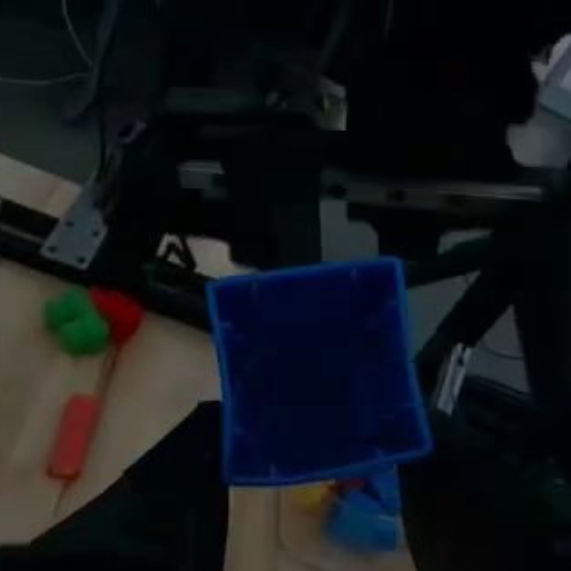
Input: If you read the image row by row starting at the top edge, which of the larger blue block located at (321, 359) or the small blue block located at (358, 526) comes up first?
Output: the larger blue block
Input: Tearing strips off a print of this image starting at its top, which of the small blue block located at (358, 526) or the larger blue block located at (321, 359) is torn away first?
Output: the larger blue block
Input: If the rule is 'grab the small blue block located at (358, 526) unless it is closer to the camera than the larger blue block located at (321, 359)', should the small blue block located at (358, 526) be grabbed?
Output: yes
